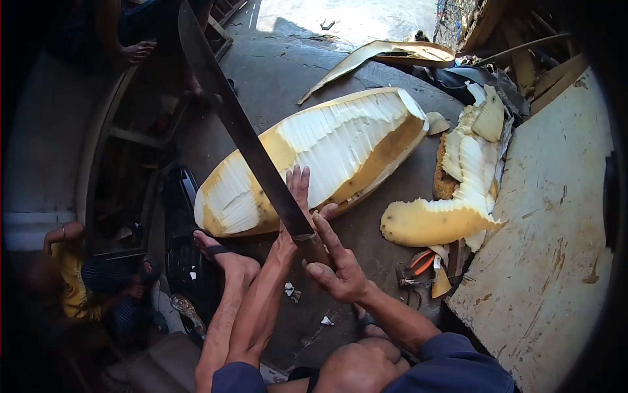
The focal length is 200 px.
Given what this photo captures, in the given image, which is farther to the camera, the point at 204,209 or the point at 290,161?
the point at 204,209

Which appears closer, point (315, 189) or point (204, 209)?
point (315, 189)

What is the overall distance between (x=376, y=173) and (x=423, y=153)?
0.647ft

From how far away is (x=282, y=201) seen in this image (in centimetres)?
21.8

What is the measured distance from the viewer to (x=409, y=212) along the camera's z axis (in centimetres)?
50.8

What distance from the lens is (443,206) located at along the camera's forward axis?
458 mm

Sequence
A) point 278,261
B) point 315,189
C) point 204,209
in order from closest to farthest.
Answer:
1. point 278,261
2. point 315,189
3. point 204,209

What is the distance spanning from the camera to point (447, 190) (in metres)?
0.474

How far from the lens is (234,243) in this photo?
1.877 ft

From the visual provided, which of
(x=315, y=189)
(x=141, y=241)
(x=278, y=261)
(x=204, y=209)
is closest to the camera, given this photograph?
(x=278, y=261)

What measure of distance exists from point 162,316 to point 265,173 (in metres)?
1.113

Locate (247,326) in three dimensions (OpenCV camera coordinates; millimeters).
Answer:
(-116, 228, 301)

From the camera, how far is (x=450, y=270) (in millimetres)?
469

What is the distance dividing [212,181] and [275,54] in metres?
0.553

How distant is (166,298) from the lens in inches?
28.11

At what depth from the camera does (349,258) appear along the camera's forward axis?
274 millimetres

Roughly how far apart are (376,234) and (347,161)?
22.5 centimetres

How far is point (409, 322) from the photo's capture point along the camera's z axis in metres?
0.292

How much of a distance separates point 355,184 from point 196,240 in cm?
50.5

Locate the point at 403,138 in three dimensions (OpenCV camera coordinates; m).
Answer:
(0.209, -0.143, 0.407)

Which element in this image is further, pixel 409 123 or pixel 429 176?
pixel 429 176

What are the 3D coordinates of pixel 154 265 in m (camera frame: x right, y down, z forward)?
(-0.756, 0.308, 0.707)

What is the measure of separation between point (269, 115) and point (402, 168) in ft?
1.522
